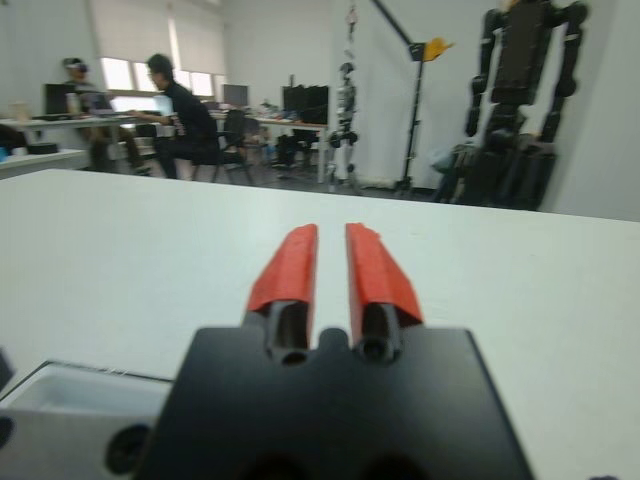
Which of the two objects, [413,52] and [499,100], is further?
[413,52]

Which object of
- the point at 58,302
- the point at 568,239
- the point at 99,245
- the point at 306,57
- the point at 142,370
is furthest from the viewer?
the point at 306,57

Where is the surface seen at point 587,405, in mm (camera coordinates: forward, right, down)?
(192, 169, 96)

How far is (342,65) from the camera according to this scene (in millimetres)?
2805

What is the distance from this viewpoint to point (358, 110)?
312.1 cm

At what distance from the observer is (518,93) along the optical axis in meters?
1.499

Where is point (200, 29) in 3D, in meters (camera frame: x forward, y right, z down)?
(3.855, -1.685, -2.998)

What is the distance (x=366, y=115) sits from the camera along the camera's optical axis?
3.127m

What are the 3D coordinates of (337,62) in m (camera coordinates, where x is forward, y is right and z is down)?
(2.951, 0.078, -1.947)

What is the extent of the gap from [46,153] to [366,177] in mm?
2818

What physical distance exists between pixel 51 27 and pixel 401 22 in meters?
3.171

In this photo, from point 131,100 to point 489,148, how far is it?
3.774 meters

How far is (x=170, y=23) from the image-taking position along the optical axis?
3645 millimetres

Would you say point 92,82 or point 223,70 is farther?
point 223,70

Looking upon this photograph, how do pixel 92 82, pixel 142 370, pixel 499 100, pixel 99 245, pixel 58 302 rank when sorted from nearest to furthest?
pixel 142 370 < pixel 58 302 < pixel 99 245 < pixel 499 100 < pixel 92 82

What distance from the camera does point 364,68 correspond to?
2.962 meters

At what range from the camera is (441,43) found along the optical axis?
109.30 inches

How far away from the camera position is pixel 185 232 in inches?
16.40

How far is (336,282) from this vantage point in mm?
317

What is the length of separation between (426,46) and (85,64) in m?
3.338

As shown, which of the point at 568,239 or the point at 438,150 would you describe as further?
the point at 438,150

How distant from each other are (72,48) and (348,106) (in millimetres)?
2705

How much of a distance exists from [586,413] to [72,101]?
3.432 m
